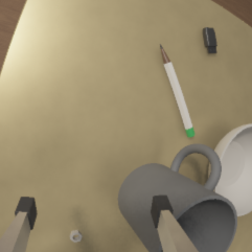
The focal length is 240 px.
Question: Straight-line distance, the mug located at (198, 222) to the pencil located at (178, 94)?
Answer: About 5.8 inches

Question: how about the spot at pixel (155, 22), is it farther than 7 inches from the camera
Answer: Yes

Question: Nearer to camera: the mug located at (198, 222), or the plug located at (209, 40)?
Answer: The mug

